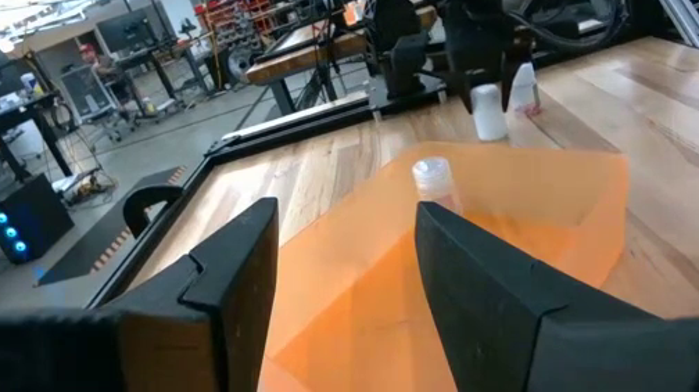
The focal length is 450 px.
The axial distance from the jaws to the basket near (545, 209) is 9.1 inches.
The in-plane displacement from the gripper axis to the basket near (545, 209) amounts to 7.1 inches right and 4.7 inches down.
